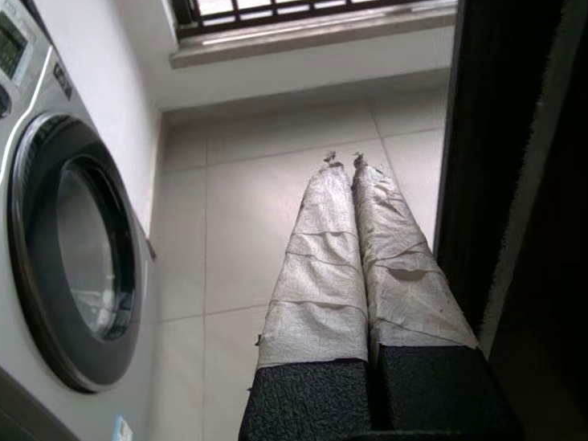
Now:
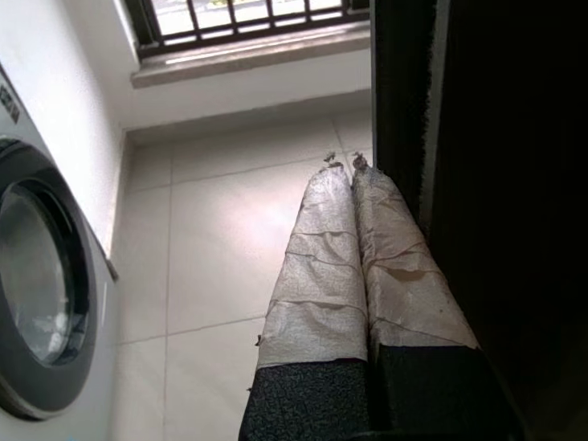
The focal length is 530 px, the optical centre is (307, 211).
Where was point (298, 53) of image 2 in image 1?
[337, 36]
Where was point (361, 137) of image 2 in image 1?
[399, 122]
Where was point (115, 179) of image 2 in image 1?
[152, 159]
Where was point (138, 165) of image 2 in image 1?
[174, 145]
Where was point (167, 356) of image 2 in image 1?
[205, 335]
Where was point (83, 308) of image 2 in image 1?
[130, 285]
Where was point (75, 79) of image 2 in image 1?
[117, 58]
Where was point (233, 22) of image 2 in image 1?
[272, 4]
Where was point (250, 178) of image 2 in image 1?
[286, 161]
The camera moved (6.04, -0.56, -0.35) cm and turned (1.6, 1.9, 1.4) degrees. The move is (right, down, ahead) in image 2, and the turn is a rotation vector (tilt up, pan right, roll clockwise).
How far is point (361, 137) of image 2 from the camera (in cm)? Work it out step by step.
Match in image 1: (399, 122)
Lens distortion: small
Corrected for the turn = (399, 122) rotated by (-1.6, -1.9, -1.4) degrees = (379, 136)
Parallax in x = 379 − 361 = 18 px
Pixels from centre = 379 − 307 = 72 px
Depth = (focal length × move right − pixels from centre × move ahead) / parallax = (530 × 6.04 − 72 × (-0.35)) / 18 = (3201.2 − (-25.2)) / 18 = 3226.4 / 18 = 179.2 cm
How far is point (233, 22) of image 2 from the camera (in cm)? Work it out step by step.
Match in image 1: (272, 4)
Lens distortion: small
Corrected for the turn = (272, 4) rotated by (-1.6, -1.9, -1.4) degrees = (250, 21)
Parallax in x = 250 − 233 = 17 px
Pixels from centre = 250 − 307 = -57 px
Depth = (focal length × move right − pixels from centre × move ahead) / parallax = (530 × 6.04 − (-57) × (-0.35)) / 17 = (3201.2 − 19.95) / 17 = 3181.25 / 17 = 187.1 cm
